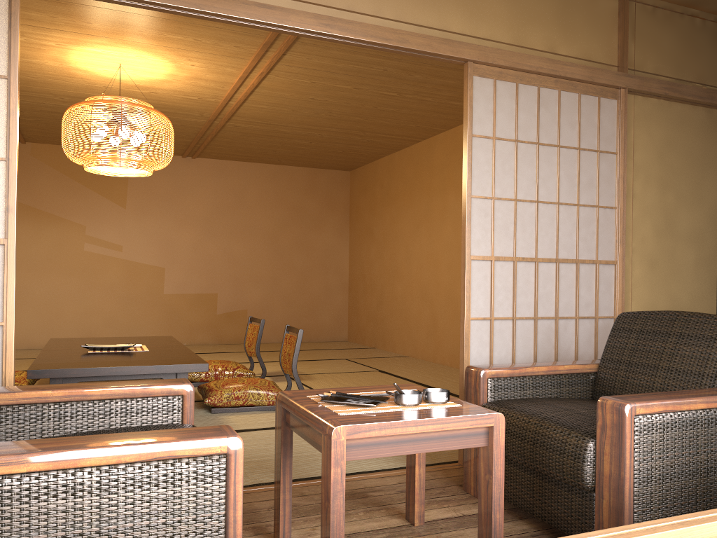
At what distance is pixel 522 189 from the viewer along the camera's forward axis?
14.1 ft

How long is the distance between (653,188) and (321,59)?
8.06 feet

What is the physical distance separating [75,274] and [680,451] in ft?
24.2

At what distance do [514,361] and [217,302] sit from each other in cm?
594

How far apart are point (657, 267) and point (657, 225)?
24 cm

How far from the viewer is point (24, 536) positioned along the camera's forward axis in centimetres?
121

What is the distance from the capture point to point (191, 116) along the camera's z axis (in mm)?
6205

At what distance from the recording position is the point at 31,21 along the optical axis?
3.95m

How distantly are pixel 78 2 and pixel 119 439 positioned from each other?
3278mm

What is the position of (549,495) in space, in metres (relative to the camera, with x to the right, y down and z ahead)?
(0.66, 0.74, 2.13)

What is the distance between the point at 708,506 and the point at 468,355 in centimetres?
122

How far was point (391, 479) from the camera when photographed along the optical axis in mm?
2753

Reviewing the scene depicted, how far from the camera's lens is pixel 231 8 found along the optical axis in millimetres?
2504

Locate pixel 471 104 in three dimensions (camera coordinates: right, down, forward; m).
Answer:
(0.54, -0.85, 2.98)

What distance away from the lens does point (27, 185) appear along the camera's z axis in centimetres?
750

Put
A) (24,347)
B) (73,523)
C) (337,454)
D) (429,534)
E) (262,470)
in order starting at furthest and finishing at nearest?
(24,347) → (262,470) → (429,534) → (337,454) → (73,523)

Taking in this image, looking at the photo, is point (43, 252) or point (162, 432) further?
point (43, 252)

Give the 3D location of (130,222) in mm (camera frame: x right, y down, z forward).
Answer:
(-2921, -756, 7955)

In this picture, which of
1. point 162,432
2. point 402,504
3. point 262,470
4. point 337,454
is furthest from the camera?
point 262,470

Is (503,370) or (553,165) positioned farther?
(553,165)

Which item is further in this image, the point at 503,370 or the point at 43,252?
the point at 43,252

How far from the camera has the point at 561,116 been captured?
4.62 metres

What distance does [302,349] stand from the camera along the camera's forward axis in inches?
314
